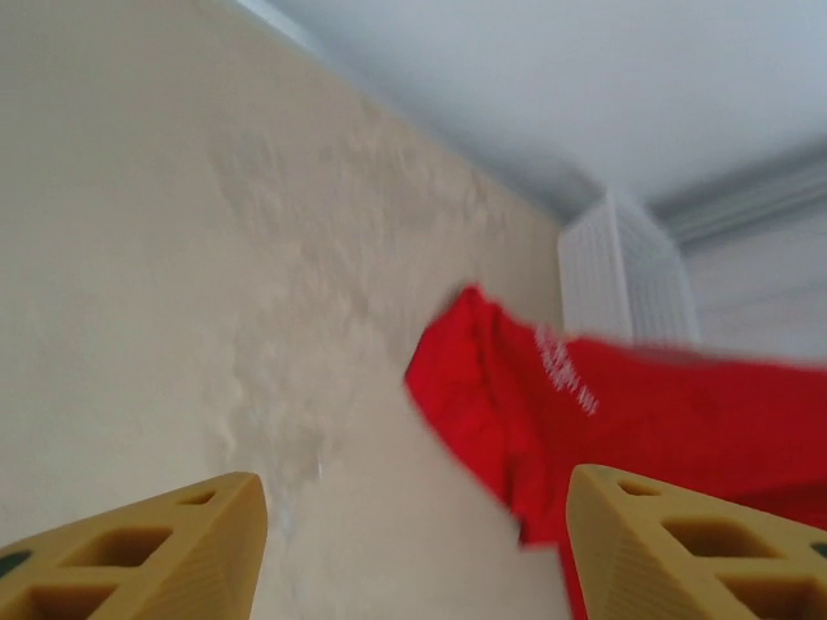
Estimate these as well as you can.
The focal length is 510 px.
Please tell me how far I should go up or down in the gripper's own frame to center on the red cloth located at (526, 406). down 243 mm
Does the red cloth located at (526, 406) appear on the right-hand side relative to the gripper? yes
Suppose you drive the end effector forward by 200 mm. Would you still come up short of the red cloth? yes
